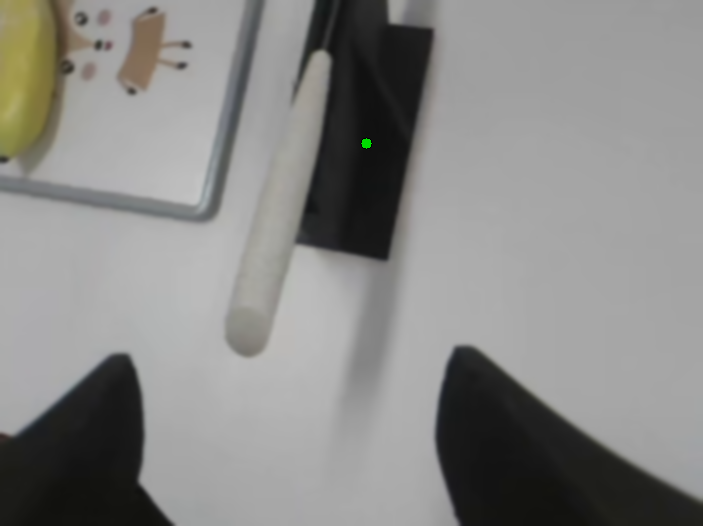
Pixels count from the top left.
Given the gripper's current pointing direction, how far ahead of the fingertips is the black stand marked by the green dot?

11.1 in along the approach axis.

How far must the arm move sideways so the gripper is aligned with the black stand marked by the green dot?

Approximately 2.0 in to the right.

